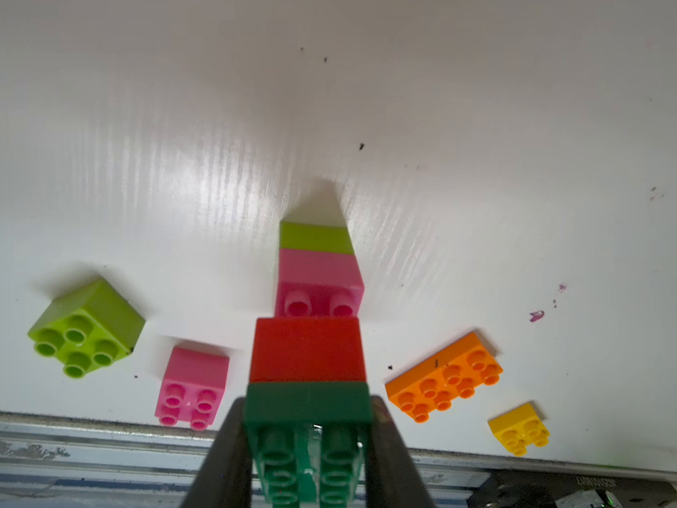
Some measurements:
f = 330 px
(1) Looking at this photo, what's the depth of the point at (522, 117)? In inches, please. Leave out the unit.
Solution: 5.8
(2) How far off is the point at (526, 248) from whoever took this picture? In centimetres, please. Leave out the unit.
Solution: 18.5
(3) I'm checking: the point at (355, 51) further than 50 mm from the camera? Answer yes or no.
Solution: Yes.
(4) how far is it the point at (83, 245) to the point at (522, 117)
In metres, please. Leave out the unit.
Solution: 0.198
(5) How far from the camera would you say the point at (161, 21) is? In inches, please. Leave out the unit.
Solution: 4.0
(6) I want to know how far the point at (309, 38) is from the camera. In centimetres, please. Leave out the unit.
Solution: 11.4
